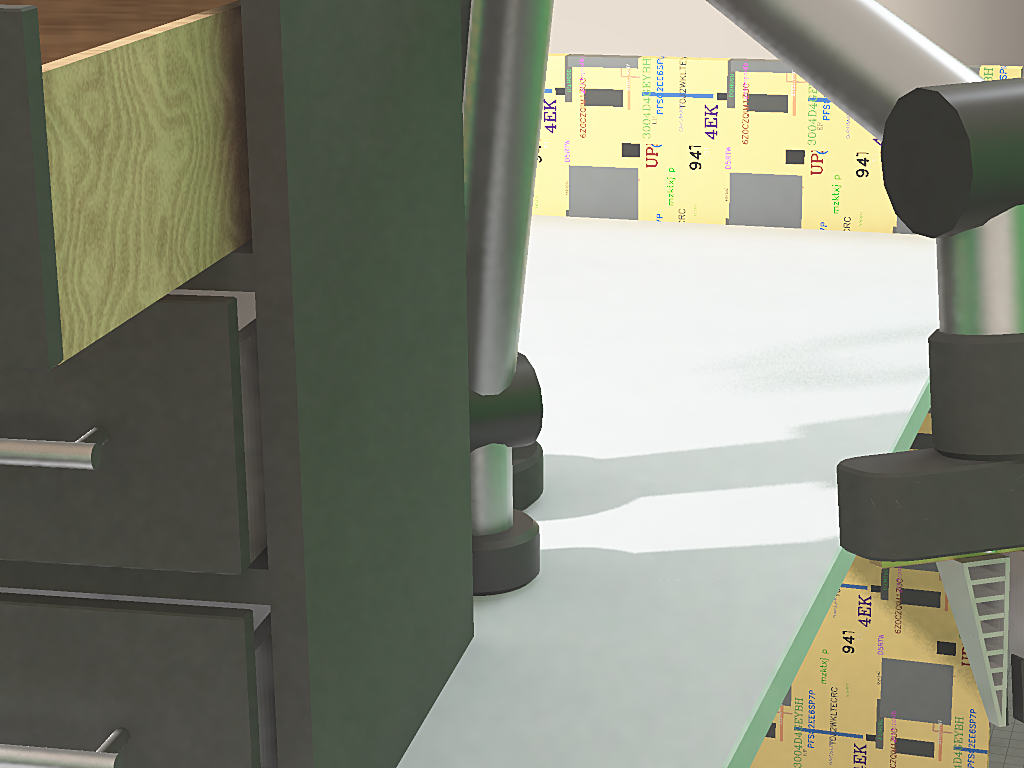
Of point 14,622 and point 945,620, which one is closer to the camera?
point 14,622

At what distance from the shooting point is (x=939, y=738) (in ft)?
8.136

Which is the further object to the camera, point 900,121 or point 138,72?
point 900,121

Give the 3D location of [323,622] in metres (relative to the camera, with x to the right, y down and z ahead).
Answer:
(-0.085, 0.107, 0.980)

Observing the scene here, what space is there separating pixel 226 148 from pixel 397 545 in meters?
0.273

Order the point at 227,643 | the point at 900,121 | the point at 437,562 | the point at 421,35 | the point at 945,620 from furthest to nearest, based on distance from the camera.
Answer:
the point at 945,620, the point at 437,562, the point at 421,35, the point at 227,643, the point at 900,121

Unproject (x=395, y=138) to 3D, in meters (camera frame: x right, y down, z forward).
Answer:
(-0.057, -0.120, 1.065)

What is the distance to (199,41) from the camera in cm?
87.0

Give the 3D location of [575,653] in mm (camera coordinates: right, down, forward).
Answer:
(37, 155, 1259)

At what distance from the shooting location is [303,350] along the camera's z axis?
0.933 meters

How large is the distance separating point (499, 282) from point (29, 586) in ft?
1.313

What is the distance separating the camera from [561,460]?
63.16 inches

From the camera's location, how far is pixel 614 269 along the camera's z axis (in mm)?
2197

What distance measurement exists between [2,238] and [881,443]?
101.2 cm

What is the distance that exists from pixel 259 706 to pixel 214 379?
160 mm

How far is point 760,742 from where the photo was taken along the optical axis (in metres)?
1.201

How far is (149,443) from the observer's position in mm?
935

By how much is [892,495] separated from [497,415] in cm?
49.2

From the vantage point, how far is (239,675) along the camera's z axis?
37.68 inches

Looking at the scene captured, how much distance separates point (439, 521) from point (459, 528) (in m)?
0.049

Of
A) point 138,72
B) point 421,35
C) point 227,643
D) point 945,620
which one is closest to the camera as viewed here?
point 138,72

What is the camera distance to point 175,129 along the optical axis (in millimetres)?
848
